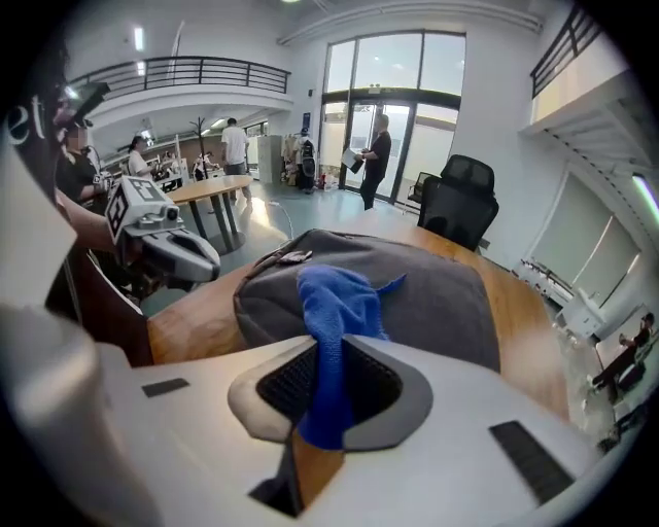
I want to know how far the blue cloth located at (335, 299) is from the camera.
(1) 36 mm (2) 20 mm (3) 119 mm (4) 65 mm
(3) 119 mm
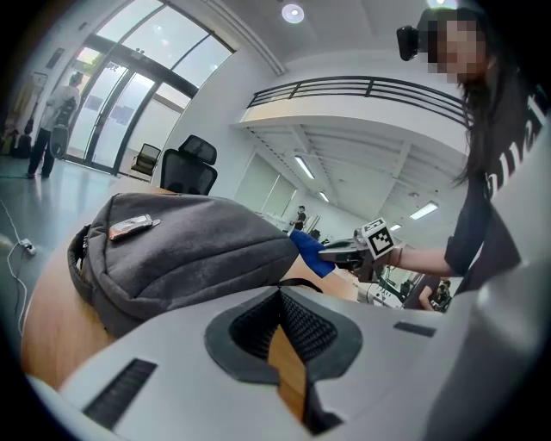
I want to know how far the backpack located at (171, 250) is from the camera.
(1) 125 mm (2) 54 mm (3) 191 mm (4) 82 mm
(1) 125 mm
